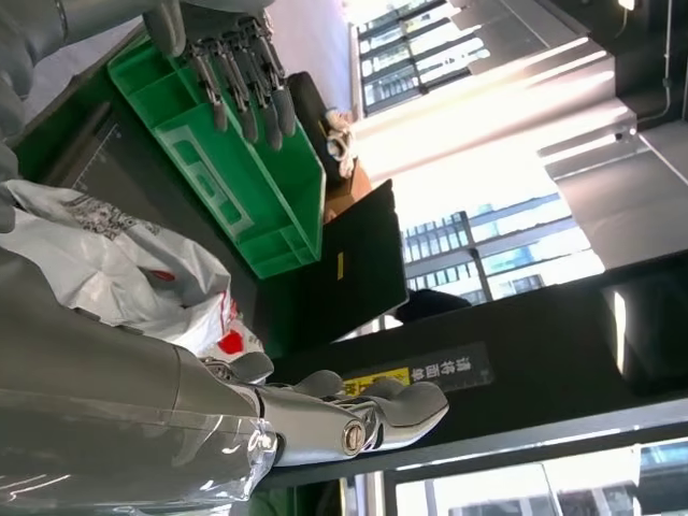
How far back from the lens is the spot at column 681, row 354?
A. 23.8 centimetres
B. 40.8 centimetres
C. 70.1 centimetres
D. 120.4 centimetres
B.
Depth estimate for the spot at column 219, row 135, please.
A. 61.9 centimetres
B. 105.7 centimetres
A.
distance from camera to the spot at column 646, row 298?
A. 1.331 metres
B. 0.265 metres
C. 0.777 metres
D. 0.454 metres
D.
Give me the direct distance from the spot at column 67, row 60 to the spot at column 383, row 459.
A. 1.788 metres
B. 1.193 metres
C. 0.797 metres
A.
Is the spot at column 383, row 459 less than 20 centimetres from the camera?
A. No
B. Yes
A.
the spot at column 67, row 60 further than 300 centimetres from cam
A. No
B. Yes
A.
